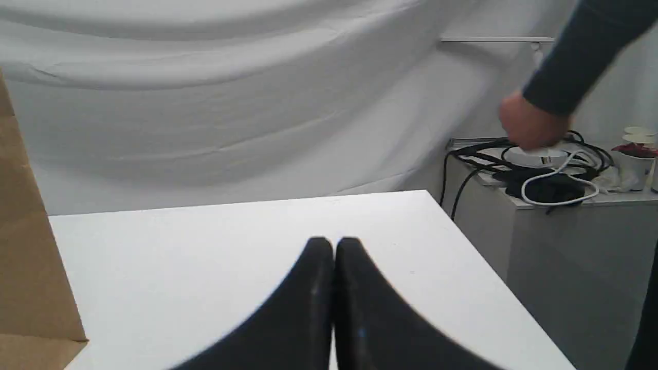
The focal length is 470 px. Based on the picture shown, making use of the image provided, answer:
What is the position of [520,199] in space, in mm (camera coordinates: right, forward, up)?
(377, 953, -83)

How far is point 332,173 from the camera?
118.2cm

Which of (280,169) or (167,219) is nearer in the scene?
(167,219)

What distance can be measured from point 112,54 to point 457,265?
0.77 meters

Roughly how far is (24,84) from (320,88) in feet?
1.92

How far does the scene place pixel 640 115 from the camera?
1.13 m

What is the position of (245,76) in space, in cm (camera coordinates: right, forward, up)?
(-18.7, 99.2, 17.3)

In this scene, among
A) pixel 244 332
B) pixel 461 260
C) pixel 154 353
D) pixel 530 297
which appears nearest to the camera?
pixel 244 332

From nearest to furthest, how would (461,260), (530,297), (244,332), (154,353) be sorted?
(244,332), (154,353), (461,260), (530,297)

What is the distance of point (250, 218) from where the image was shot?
0.63 m

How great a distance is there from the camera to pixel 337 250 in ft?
0.35

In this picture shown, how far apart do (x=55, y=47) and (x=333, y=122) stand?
588 mm

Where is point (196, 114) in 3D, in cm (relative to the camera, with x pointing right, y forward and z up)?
(-29.8, 101.8, 9.4)

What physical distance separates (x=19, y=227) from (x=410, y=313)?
0.37 meters

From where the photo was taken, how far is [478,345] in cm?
41.6

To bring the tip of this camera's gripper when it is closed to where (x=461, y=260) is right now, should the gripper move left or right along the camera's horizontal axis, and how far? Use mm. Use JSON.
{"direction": "right", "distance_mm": 145}

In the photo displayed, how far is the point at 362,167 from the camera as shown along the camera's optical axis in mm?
1193

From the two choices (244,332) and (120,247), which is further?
(120,247)

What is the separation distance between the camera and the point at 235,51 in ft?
3.18

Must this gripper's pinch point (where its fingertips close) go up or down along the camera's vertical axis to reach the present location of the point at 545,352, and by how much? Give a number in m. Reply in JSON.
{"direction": "down", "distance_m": 0.139}

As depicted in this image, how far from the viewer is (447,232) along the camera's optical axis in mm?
589

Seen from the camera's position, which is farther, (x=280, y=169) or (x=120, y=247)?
(x=280, y=169)

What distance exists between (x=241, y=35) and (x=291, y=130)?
250 mm

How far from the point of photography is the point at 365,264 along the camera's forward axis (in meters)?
0.10

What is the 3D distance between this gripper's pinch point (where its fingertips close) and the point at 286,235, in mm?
470

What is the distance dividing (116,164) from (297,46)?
1.565ft

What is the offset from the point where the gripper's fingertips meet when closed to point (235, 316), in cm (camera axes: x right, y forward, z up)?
(-9.5, 33.2, -12.3)
